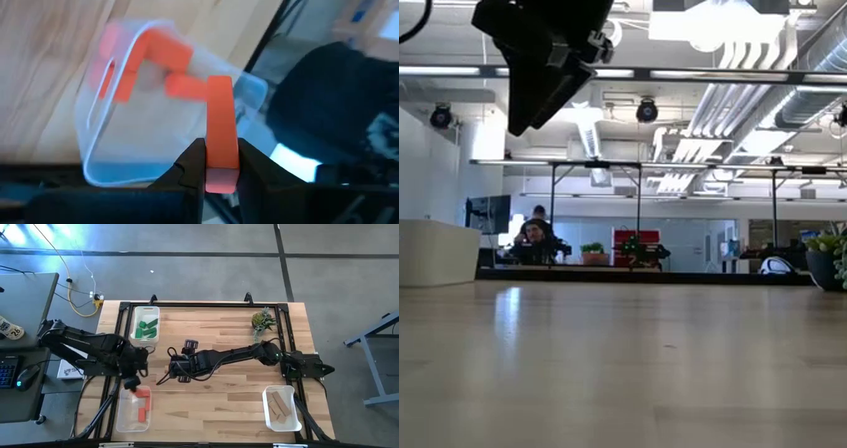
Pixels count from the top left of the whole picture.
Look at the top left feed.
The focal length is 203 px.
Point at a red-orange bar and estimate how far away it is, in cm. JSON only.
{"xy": [219, 118], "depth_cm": 9.9}
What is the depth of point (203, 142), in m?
0.099
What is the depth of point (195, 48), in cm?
26.6
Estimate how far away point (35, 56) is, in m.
0.165
